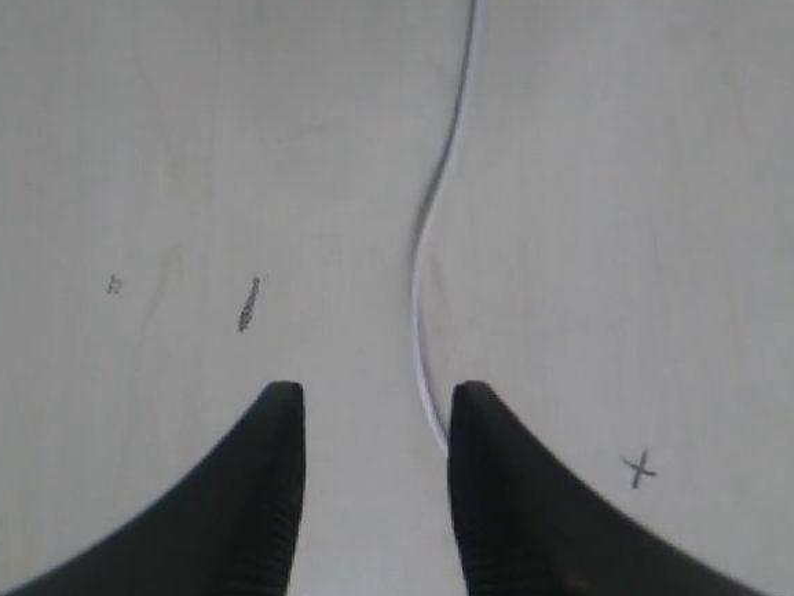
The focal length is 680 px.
How far forward must the end effector still travel before its fingertips draw level with the small pen cross seen at 639,470? Answer in a sentence.
That'd be 1.9 inches.
How much should the hand move up or down, in its own frame, to line up with the small pen cross seen at 639,470? Tell me briefly.
1.8 inches down.
Work out how far left or right the small pen cross seen at 639,470 is from the claw. Answer in a sentence.
It comes to 2.7 inches to the right.
